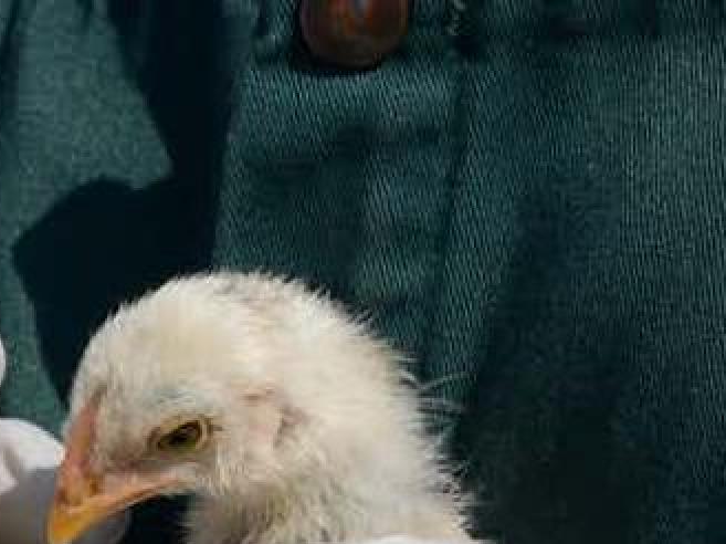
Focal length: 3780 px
Range to the baby chick at (251,427) (mm)? Return JSON.
Answer:
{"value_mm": 545}
